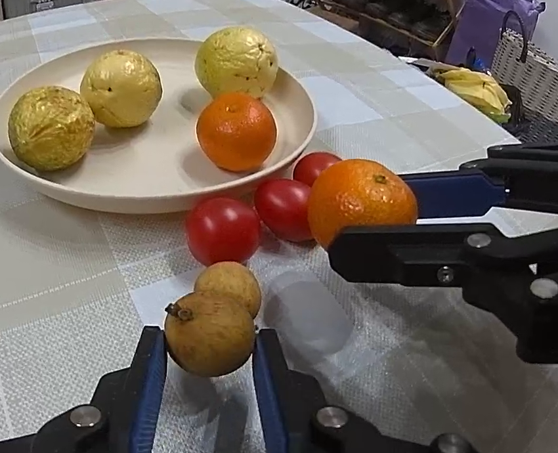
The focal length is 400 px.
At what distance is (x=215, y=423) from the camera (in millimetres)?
143

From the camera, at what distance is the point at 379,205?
150 millimetres

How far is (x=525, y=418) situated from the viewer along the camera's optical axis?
6.44 inches

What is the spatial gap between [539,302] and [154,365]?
9.6cm

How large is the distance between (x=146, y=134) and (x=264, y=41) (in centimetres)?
11.5

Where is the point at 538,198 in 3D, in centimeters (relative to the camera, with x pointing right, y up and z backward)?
(11.2, 1.2, -14.7)

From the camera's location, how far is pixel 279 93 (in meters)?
0.32

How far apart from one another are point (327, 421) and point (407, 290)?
0.484 feet

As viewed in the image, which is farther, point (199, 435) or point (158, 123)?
point (158, 123)

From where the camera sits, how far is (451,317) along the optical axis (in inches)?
7.98

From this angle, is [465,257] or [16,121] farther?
[16,121]

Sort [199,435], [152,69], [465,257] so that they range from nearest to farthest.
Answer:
[465,257] → [199,435] → [152,69]

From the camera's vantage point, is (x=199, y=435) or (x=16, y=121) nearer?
(x=199, y=435)

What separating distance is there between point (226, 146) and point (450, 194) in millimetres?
128

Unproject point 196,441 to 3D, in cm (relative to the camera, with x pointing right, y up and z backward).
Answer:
(-2.9, -8.2, -13.6)

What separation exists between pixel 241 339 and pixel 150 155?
0.17 metres

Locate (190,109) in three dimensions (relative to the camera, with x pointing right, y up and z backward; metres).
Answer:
(-0.067, 0.092, -0.300)

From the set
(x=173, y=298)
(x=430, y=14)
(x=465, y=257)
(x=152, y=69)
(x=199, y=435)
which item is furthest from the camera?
(x=430, y=14)

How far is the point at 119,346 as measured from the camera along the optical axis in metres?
0.16

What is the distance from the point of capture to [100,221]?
0.681ft

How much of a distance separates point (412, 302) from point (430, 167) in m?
0.15

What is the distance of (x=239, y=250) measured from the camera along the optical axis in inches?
7.30

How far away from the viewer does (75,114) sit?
20.3 centimetres
